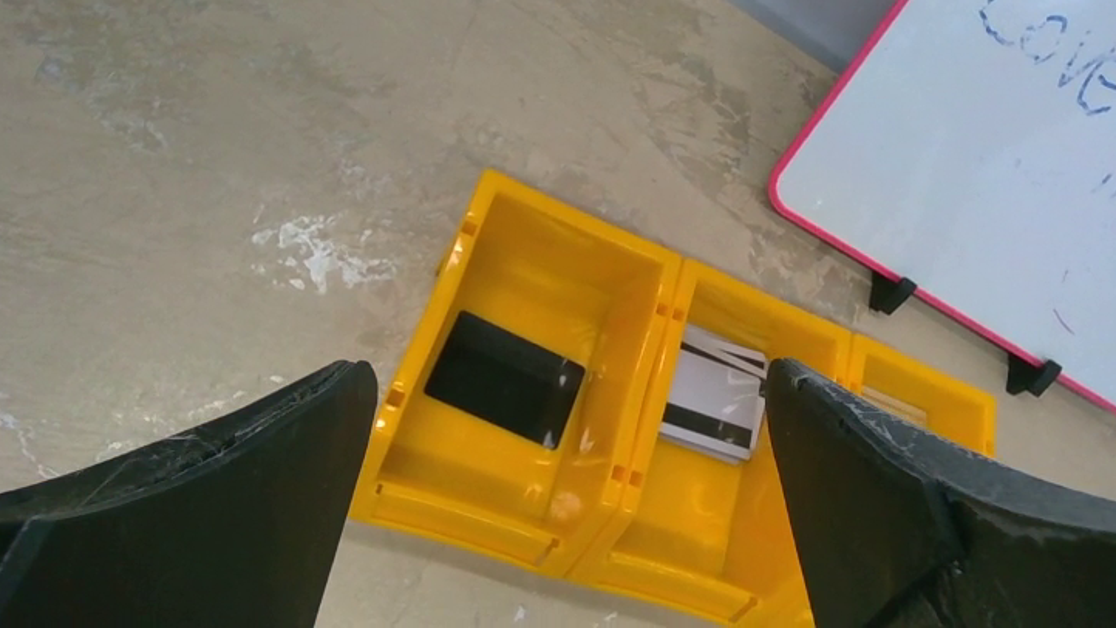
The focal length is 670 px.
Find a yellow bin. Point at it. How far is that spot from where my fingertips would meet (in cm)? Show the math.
Where the fingertips would meet: pixel (567, 376), depth ≈ 14.8 cm
Yellow bin: pixel (557, 276), depth ≈ 41.3 cm
Ahead = object depth − fingertip depth = 41.3 − 14.8 = 26.5 cm
Right of the fingertips ≈ -2.0 cm
Down from the fingertips ≈ -1.7 cm
Distance = √(ahead² + right² + down²) = √(26.5² + (-2.0)² + (-1.7)²) = 26.6 cm
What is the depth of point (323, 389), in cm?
12.0
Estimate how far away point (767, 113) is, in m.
0.533
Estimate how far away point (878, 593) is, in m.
0.090
